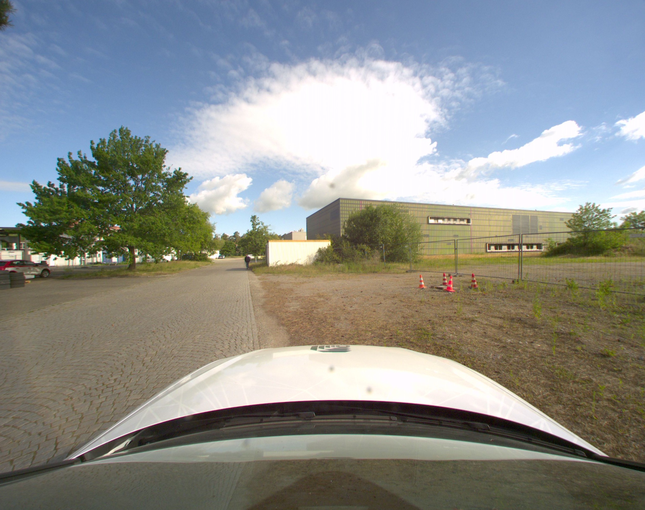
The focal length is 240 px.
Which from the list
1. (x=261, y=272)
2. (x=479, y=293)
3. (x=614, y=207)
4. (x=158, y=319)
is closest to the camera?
(x=158, y=319)

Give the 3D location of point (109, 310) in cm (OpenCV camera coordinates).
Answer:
(-638, 164, 707)

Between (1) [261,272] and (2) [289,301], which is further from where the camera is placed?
(1) [261,272]

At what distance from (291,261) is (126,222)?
13599 mm

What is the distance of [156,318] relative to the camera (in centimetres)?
591

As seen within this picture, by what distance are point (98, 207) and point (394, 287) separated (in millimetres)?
21001

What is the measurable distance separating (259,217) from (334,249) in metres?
56.3

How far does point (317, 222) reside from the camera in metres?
52.8

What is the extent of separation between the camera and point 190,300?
8197mm

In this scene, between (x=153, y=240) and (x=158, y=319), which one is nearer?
(x=158, y=319)

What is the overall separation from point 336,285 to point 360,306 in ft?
13.3

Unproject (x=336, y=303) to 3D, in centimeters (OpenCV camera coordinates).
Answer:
(27, 145, 715)

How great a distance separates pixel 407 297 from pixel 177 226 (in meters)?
20.6

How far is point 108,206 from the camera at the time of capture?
61.1 feet

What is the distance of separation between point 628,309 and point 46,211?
26.4m

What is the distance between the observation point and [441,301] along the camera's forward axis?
690cm

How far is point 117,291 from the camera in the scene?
11.1 metres

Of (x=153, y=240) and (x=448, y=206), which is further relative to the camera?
(x=448, y=206)

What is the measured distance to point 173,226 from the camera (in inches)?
809

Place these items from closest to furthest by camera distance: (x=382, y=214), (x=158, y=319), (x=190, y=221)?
(x=158, y=319)
(x=190, y=221)
(x=382, y=214)

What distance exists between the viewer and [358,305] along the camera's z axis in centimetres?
679

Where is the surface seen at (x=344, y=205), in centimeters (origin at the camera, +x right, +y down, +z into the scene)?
(293, -793, 4020)

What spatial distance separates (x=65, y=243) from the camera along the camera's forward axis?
1944 cm
